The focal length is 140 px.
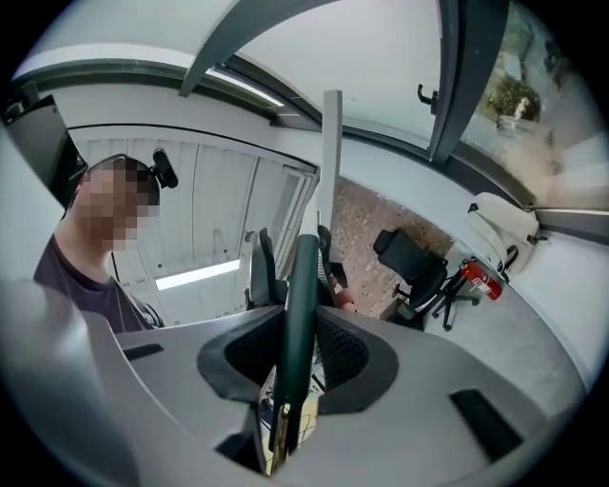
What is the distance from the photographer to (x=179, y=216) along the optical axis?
4.607 feet

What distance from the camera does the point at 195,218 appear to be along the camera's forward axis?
5.189 ft

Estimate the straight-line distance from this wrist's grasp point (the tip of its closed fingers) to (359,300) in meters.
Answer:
2.557

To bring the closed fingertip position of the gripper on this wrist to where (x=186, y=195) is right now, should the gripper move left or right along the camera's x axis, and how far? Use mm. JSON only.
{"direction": "left", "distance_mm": 1336}

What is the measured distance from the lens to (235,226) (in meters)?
2.151

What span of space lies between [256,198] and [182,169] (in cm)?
112.6

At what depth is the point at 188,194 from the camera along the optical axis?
1.366m

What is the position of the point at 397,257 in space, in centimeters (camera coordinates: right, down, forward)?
(116.8, 20.9, 158.3)

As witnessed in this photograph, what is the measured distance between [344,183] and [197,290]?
3.122m

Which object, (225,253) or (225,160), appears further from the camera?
(225,253)

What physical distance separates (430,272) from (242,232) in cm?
267.8

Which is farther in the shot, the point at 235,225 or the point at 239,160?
the point at 235,225

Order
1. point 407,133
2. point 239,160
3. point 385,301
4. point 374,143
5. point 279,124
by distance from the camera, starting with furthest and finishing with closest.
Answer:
point 385,301 → point 239,160 → point 279,124 → point 374,143 → point 407,133

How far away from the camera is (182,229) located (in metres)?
1.513

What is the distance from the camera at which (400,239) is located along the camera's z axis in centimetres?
155.0

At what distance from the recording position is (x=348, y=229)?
2.185m

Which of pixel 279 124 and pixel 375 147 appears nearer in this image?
pixel 375 147

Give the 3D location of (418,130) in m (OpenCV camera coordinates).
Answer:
(0.603, -0.574, 0.516)

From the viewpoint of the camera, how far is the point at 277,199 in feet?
8.137

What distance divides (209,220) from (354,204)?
2088 millimetres

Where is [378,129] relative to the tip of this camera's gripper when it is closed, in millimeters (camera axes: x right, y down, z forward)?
(469, -732, 584)

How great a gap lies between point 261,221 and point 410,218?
7.630ft

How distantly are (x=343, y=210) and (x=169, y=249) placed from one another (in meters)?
2.566

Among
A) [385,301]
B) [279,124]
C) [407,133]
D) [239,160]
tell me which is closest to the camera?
[407,133]

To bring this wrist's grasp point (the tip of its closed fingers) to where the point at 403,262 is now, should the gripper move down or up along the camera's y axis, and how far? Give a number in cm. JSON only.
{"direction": "down", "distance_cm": 21.1}

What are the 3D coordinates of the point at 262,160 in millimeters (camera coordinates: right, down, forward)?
(-568, -1122, 1815)

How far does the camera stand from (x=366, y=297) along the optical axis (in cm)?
217.1
